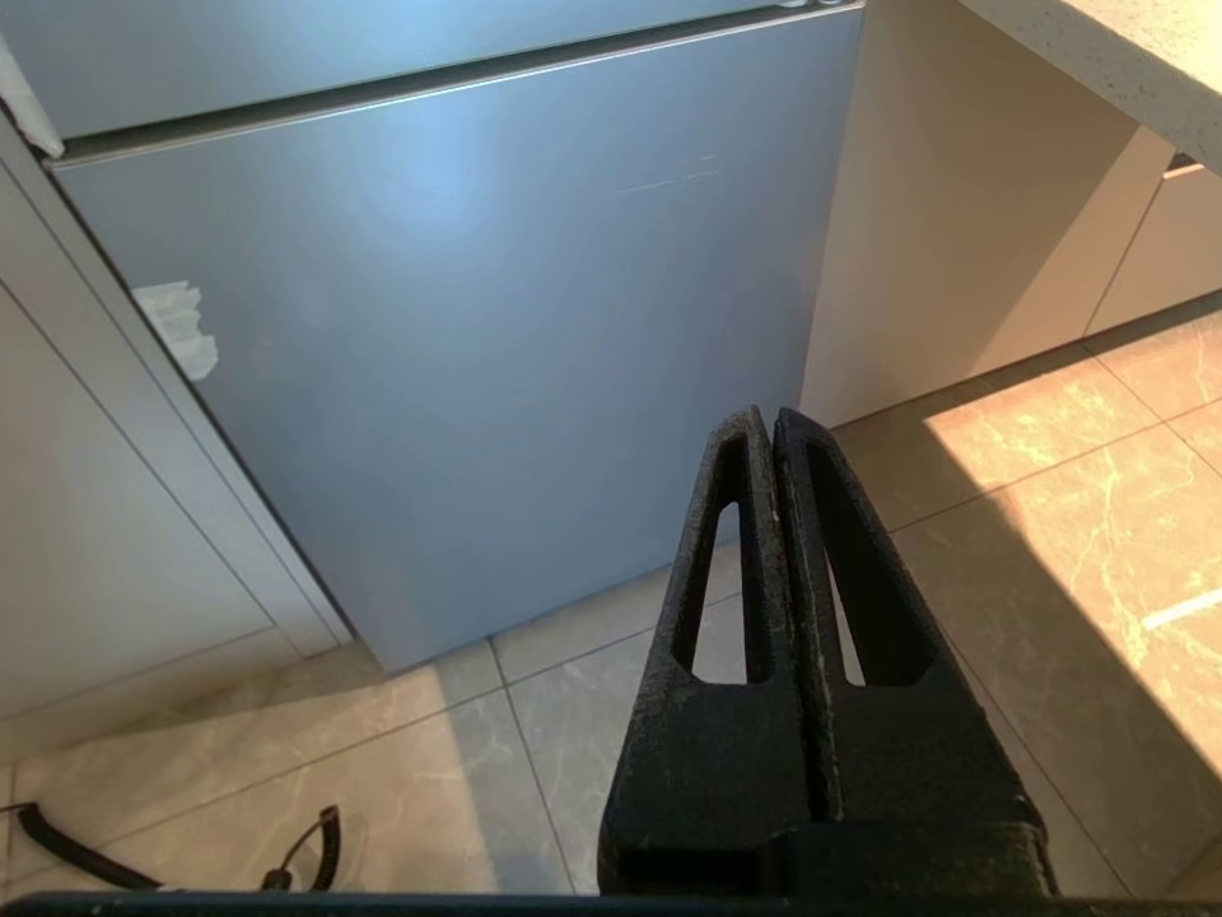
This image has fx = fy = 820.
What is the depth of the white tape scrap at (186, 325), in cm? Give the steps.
Actual span ≈ 7.9 cm
Endpoints: (159, 284), (214, 367)
Apparent span = √((214 − 159)² + (367 − 284)²) = 100 px
Distance = focal length × actual span / apparent span = 820 × 7.9 / 100 = 64.8 cm
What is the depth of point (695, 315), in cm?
87.1
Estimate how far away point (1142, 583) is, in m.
1.265
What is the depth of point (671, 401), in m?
0.960
